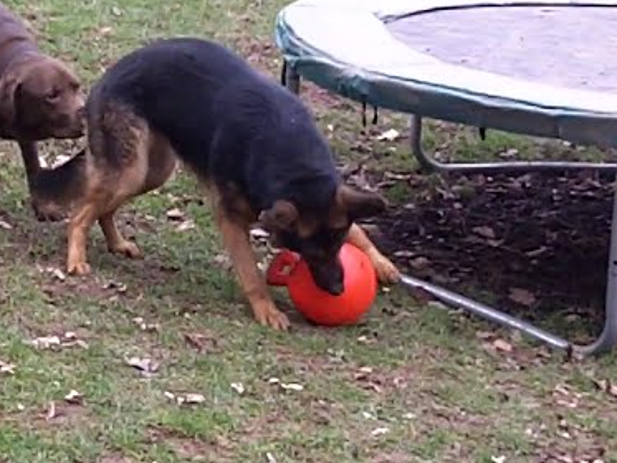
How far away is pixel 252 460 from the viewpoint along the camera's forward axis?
5006mm

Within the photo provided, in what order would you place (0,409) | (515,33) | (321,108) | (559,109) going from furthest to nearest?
(321,108)
(515,33)
(559,109)
(0,409)

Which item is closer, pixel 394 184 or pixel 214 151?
pixel 214 151

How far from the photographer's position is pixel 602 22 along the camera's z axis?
853cm

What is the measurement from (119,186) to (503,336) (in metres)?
1.67

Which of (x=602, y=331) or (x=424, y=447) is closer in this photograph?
(x=424, y=447)

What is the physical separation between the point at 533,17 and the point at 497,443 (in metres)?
3.74

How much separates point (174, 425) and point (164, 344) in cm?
79

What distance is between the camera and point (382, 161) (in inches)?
352

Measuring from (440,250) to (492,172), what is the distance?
1.31 m

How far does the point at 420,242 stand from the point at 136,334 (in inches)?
85.8

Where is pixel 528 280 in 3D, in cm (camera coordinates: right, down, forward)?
(98, 22, 735)

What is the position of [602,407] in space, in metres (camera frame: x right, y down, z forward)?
(1.03, 0.62, 5.77)

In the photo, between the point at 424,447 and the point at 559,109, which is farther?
the point at 559,109

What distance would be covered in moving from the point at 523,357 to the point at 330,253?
845 mm

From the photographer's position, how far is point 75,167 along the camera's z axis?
6936mm

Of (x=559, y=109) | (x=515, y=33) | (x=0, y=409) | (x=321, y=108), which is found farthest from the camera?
(x=321, y=108)

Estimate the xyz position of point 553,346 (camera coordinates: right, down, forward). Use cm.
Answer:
(94, 44, 636)

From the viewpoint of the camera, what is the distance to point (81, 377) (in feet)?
18.0

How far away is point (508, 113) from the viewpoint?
6298 millimetres

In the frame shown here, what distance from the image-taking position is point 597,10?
886 cm

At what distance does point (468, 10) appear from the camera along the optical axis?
28.3 ft

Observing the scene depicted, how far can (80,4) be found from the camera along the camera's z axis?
10971 millimetres
